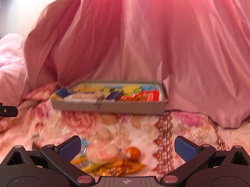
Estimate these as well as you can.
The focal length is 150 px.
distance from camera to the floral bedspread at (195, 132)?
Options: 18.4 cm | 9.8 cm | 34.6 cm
34.6 cm
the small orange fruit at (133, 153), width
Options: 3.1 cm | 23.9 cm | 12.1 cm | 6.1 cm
3.1 cm
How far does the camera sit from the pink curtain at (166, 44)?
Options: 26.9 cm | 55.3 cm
55.3 cm
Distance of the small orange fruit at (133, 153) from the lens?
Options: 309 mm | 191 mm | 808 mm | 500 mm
309 mm
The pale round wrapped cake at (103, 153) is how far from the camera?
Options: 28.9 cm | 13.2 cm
28.9 cm
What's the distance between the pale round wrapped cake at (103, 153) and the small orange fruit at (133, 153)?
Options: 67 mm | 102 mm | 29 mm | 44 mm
67 mm
